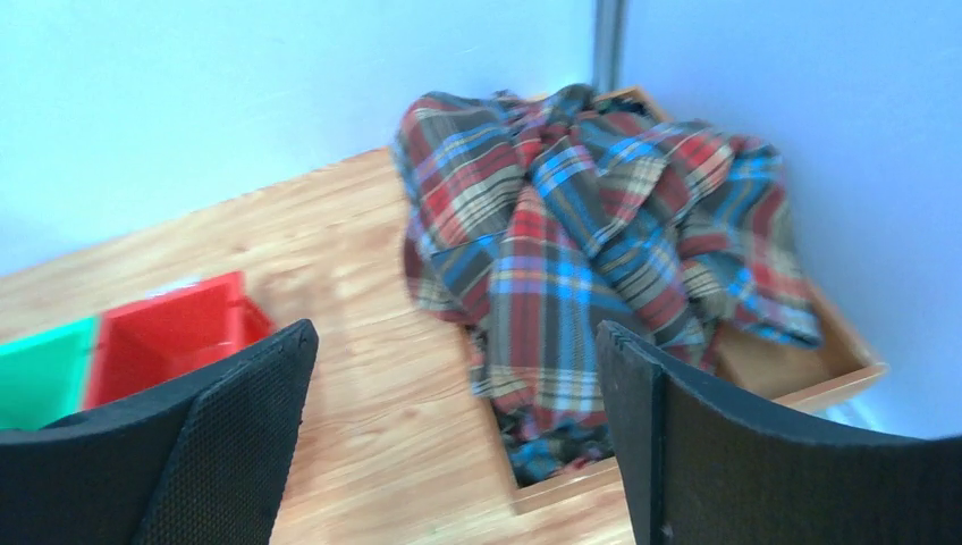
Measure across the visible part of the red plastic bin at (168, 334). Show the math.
True size ≈ 12.6 cm
Edge pixels: (92, 363), (253, 303)
Size in the image = √((253 - 92)² + (363 - 303)²) = 172 px
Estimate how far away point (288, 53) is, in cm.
47.7
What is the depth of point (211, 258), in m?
0.526
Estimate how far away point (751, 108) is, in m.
0.392
